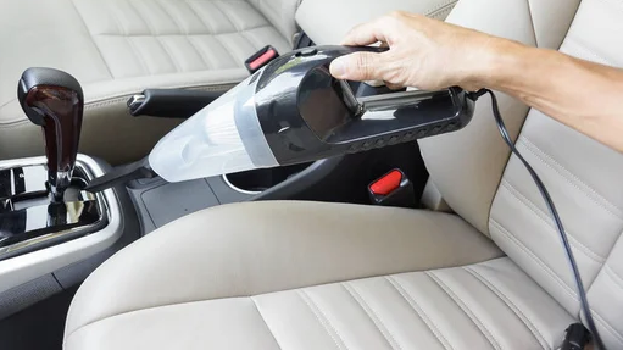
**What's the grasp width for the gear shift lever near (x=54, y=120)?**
roughly 54 millimeters

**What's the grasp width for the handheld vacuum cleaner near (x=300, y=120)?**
roughly 114 millimeters

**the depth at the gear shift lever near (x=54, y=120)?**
roughly 1214 millimeters

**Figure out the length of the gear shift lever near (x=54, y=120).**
roughly 144 millimeters

